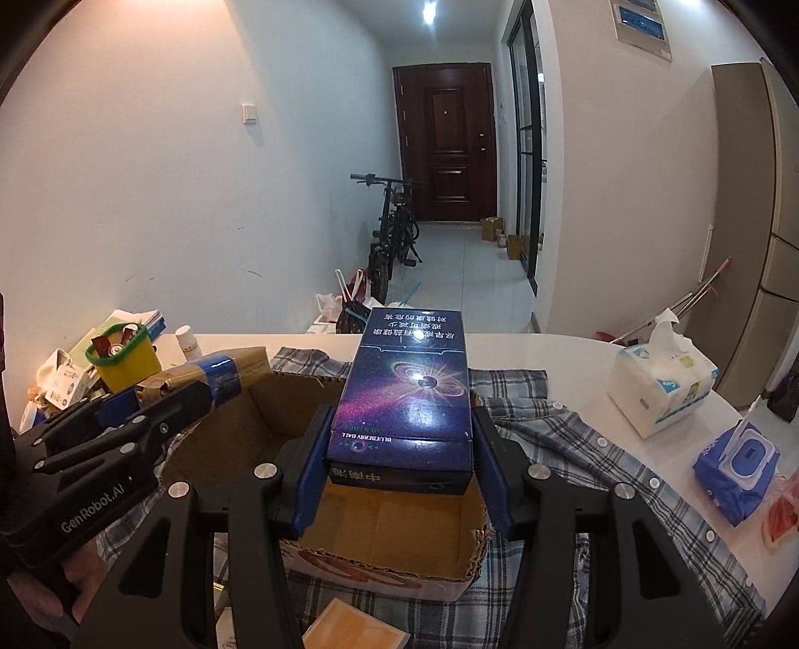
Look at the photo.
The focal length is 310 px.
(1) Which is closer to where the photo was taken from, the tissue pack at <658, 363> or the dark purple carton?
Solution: The dark purple carton
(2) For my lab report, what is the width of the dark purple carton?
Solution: Approx. 4.9 cm
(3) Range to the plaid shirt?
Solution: Approx. 26.6 cm
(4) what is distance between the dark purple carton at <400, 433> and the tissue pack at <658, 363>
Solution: Approx. 30.6 cm
